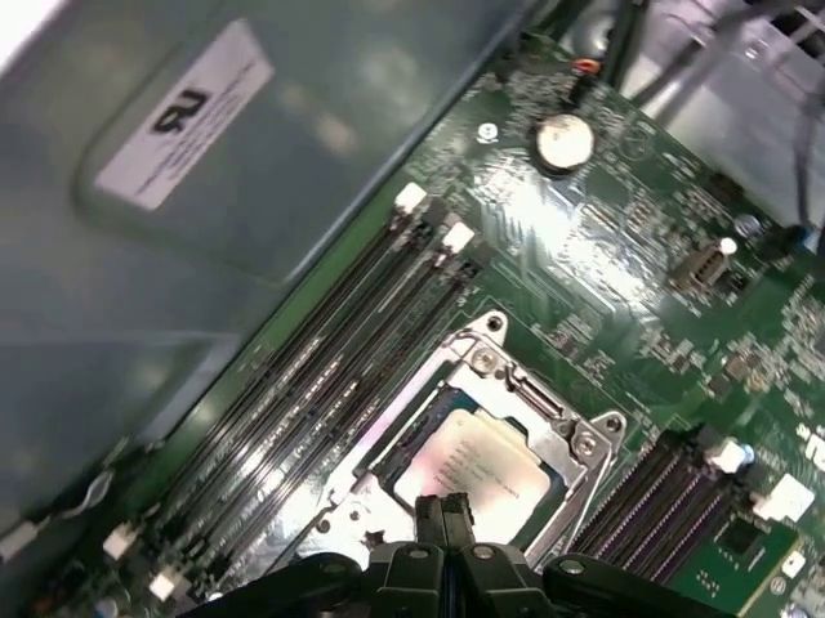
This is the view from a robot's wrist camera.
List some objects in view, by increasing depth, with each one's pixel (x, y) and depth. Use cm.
- gray metal panel: [115, 317]; 9.9 cm
- metal CPU socket: [472, 420]; 17.7 cm
- black memory slot: [652, 470]; 18.0 cm
- black memory slot: [333, 390]; 18.3 cm
- black memory slot: [383, 285]; 18.4 cm
- black memory slot: [344, 287]; 18.4 cm
- green motherboard: [634, 282]; 18.7 cm
- black cable: [624, 39]; 19.9 cm
- gray metal panel: [737, 110]; 20.5 cm

